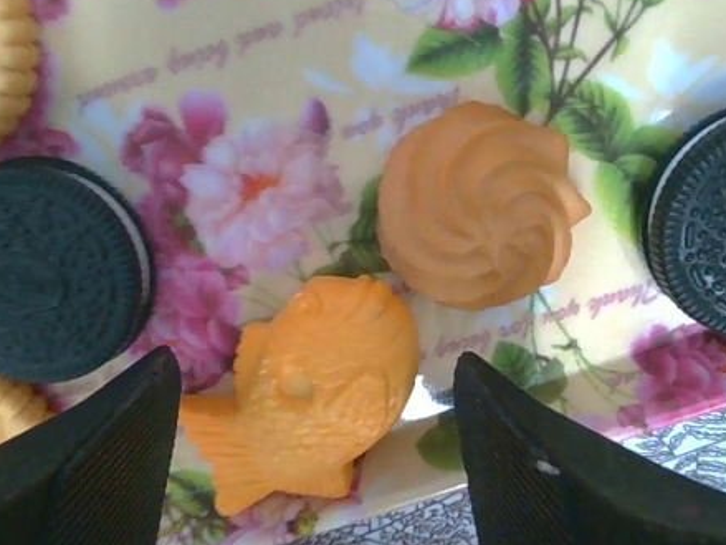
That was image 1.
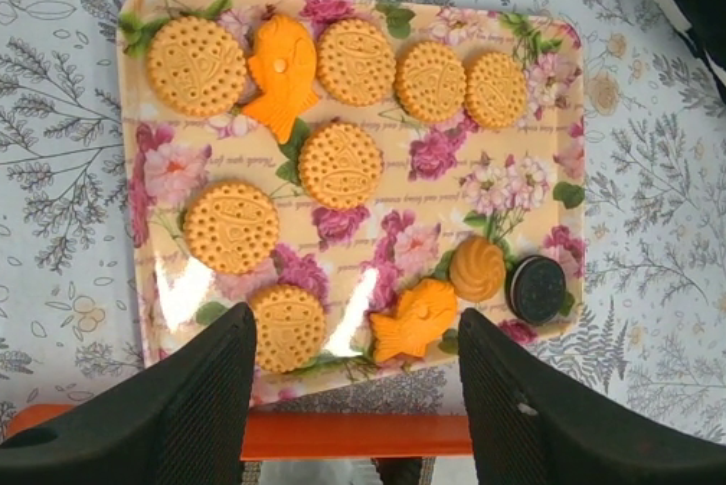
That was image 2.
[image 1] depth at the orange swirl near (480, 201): 14 centimeters
